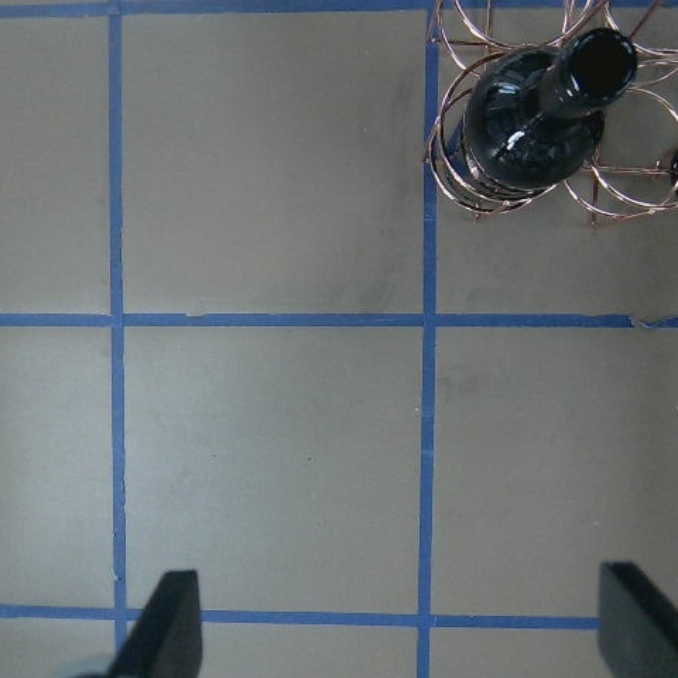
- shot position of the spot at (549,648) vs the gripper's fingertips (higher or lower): Lower.
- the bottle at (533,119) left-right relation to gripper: Right.
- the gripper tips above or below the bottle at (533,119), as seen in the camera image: Below.
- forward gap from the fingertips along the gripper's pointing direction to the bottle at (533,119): 16.3 centimetres.
